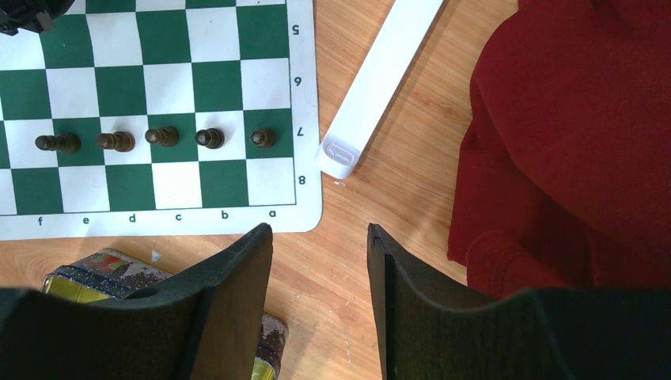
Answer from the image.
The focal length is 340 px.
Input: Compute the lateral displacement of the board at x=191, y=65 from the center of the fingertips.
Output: 0.100 m left
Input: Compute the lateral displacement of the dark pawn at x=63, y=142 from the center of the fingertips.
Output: 0.192 m left
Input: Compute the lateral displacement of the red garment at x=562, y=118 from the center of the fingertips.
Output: 0.123 m right
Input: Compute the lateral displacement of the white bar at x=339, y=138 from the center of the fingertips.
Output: 0.010 m right
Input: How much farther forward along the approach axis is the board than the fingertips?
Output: about 0.152 m
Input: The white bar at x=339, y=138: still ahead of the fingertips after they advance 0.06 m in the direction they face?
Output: yep
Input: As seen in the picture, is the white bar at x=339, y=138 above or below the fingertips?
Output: above
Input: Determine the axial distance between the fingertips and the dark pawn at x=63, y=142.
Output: about 0.103 m
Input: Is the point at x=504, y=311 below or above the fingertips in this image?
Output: below
